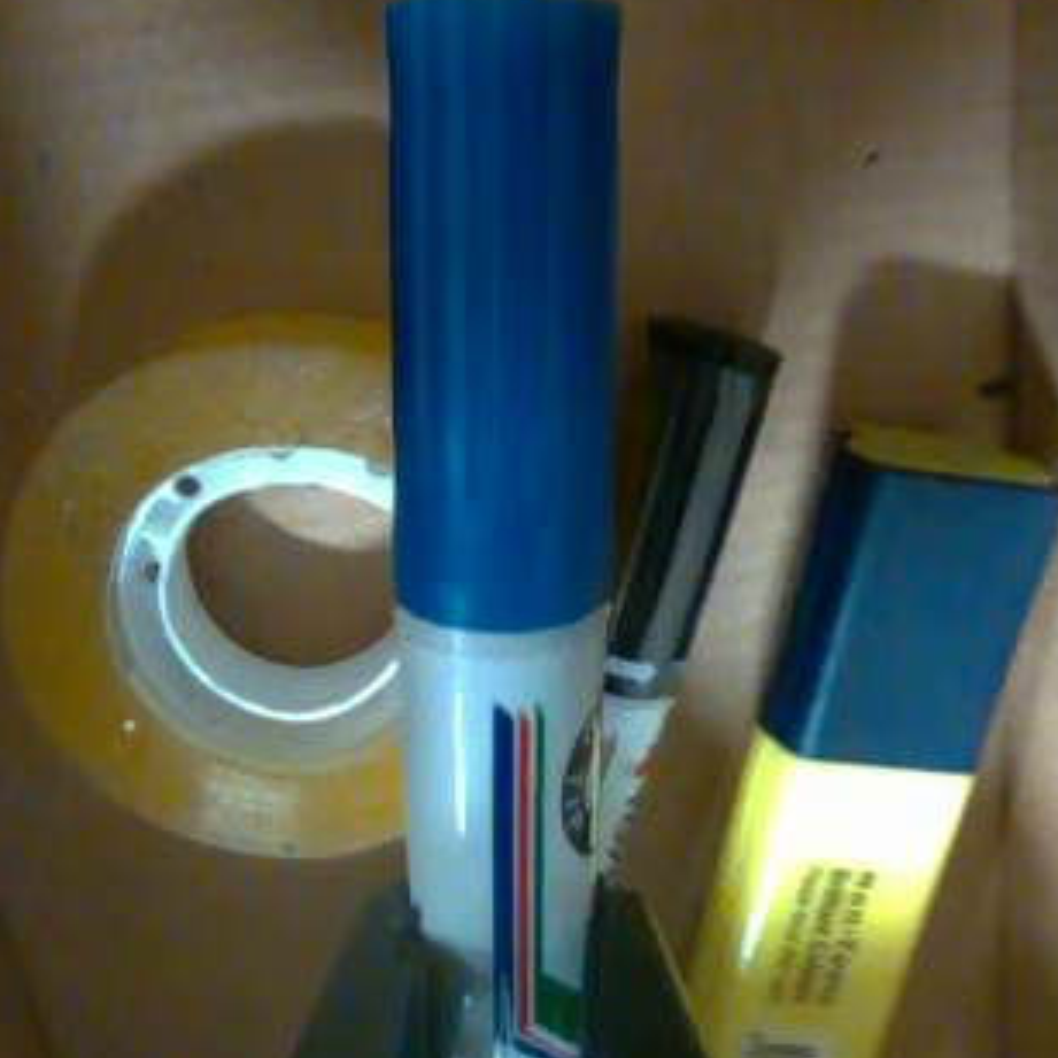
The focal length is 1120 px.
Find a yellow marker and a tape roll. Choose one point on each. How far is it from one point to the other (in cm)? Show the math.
Yellow marker: pixel (939, 508), depth ≈ 11.1 cm
Tape roll: pixel (232, 742), depth ≈ 11.9 cm
Offset across the image ≈ 7.6 cm
Depth offset = 11.9 - 11.1 = 0.8 cm
Straight-line distance = √(offset across the image² + depth offset²) = √(7.6² + 0.8²) = 7.6 cm
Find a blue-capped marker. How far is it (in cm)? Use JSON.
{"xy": [501, 56], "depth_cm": 6.7}
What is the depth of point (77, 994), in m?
0.15
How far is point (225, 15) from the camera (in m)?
0.11
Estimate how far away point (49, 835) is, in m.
0.14
